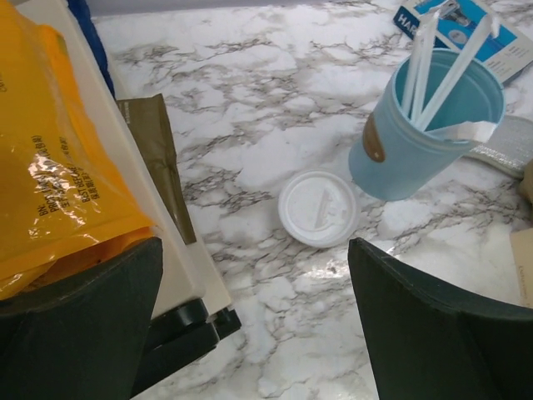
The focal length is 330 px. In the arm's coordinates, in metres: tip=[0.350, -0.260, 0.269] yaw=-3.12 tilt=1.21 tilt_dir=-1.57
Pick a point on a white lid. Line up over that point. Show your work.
White lid: pixel (319, 210)
Going straight down, the gripper lands at: (252, 290)
Gap right in the image ≈ 0.077 m
Gap up in the image ≈ 0.089 m
Image right, in the arm's axes = (cos(yaw), sin(yaw)) = (cos(-3.12), sin(-3.12)) = (-1.000, -0.022)
Image up, in the arm's axes = (-sin(yaw), cos(yaw)) = (0.022, -1.000)
Move = gap right × image right + gap up × image up = 0.077 × (-1.000, -0.022) + 0.089 × (0.022, -1.000) = (-0.075, -0.091) m
Target = tip + move = (0.350, -0.260) + (-0.075, -0.091) = (0.275, -0.351) m
Length of the move = √((-0.075)² + (-0.091)²) = 0.118 m
Lined up before moving (within 0.02 m)? 0.118 ≥ 0.02, so no
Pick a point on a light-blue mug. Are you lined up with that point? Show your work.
Light-blue mug: pixel (395, 158)
Going straight down, the gripper lands at: (252, 290)
Gap right in the image ≈ 0.145 m
Gap up in the image ≈ 0.125 m
Image right, in the arm's axes = (cos(yaw), sin(yaw)) = (cos(-3.12), sin(-3.12)) = (-1.000, -0.022)
Image up, in the arm's axes = (-sin(yaw), cos(yaw)) = (0.022, -1.000)
Move = gap right × image right + gap up × image up = 0.145 × (-1.000, -0.022) + 0.125 × (0.022, -1.000) = (-0.142, -0.128) m
Target = tip + move = (0.350, -0.260) + (-0.142, -0.128) = (0.208, -0.388) m
Length of the move = √((-0.142)² + (-0.128)²) = 0.191 m
Lined up (within 0.02 m)? 0.191 ≥ 0.02, so no
